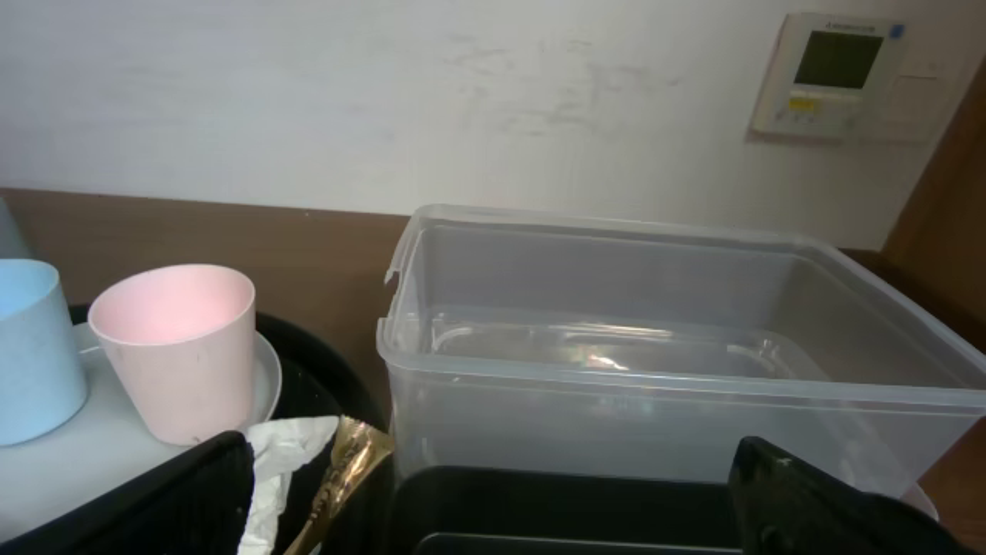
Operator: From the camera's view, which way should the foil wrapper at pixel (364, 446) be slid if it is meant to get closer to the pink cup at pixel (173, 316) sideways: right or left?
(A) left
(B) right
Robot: (A)
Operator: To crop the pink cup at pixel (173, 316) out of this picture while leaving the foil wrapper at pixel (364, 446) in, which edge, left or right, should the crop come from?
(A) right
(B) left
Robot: (B)
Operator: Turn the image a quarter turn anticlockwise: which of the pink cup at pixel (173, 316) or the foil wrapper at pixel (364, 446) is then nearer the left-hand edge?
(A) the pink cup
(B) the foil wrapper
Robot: (A)
